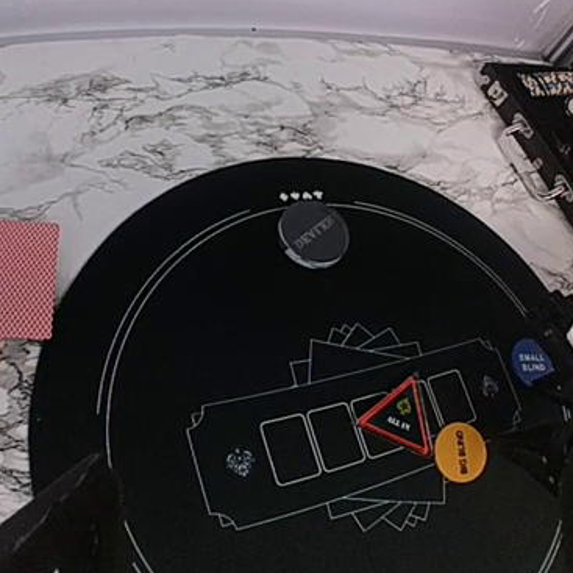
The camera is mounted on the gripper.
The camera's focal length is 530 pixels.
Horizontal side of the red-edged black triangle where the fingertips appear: left
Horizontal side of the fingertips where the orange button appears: right
